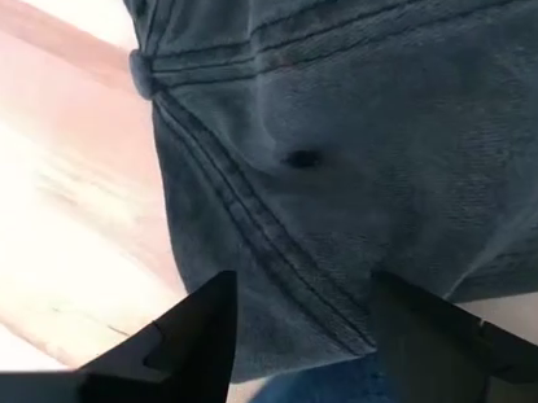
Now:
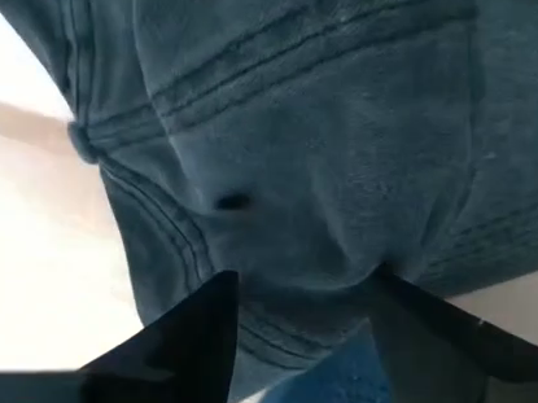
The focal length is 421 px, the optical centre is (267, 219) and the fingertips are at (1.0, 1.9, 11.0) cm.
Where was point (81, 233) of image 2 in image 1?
[111, 173]
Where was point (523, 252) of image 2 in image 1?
out of view
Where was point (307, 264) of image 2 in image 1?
[386, 233]
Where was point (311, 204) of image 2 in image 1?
[399, 169]
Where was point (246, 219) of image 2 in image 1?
[311, 181]
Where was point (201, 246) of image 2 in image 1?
[256, 203]
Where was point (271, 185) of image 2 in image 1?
[355, 146]
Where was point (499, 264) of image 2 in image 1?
out of view
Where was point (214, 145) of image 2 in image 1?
[321, 88]
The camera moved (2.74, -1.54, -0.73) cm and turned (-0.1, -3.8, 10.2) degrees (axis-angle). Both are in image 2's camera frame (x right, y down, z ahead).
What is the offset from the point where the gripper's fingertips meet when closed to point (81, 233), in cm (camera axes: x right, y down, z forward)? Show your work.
Same point in image 1: (111, 173)
Lens distortion: small
Corrected for the turn = (111, 173) rotated by (0.1, 3.8, -10.2) degrees = (136, 199)
Shift in x = 136 − 81 = 55 px
Pixels from centre = 136 − 267 = -131 px
Depth = (focal length × move right − pixels from centre × move ahead) ÷ shift = (421 × 2.74 − (-131) × (-0.73)) ÷ 55 = (1153.54 − 95.63) ÷ 55 = 1057.91 ÷ 55 = 19.2 cm
Right of the camera = (x − centre x) × depth ÷ focal length = (81 − 267) × 19.2 ÷ 421 = -8.5 cm
Down from the camera = (y − centre y) × depth ÷ focal length = (233 − 219) × 19.2 ÷ 421 = 0.6 cm
From the fingertips = (right, down, depth) − fingertips = (-8.5, 0.6, 19.2) − (1.0, 1.9, 11.0) = (-9.5, -1.3, 8.2) cm
If I closed now, would that point be between the fingertips? no
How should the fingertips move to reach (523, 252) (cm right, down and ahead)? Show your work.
Same point in image 1: out of view, so can't triangulate
Estimated depth ≈ 11.5 cm
Right of the camera = (x − centre x) × depth ÷ focal length = (523 − 267) × 11.5 ÷ 421 = 7.0 cm
Down from the camera = (y − centre y) × depth ÷ focal length = (252 − 219) × 11.5 ÷ 421 = 0.9 cm
From the fingertips = (right, down, depth) − fingertips = (7.0, 0.9, 11.5) − (1.0, 1.9, 11.0) = (6.0, -1.0, 0.5) cm
If I closed now, would that point be between the fingertips? no
